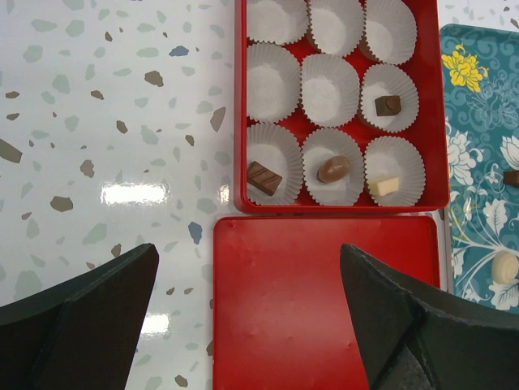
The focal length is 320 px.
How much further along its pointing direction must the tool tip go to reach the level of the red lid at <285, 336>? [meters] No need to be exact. Estimated 0.03 m.
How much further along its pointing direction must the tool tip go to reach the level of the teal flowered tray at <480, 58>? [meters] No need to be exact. Estimated 0.31 m.
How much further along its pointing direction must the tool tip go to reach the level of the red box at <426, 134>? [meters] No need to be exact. Estimated 0.19 m.
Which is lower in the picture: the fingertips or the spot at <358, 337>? In the picture, the spot at <358, 337> appears lower than the fingertips.
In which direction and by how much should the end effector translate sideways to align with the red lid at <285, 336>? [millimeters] 30 mm right, more or less.
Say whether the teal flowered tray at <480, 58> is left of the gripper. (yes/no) no
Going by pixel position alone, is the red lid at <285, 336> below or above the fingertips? The red lid at <285, 336> appears below the fingertips in the image.
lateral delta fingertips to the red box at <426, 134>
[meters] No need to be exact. Something like 0.18 m right.
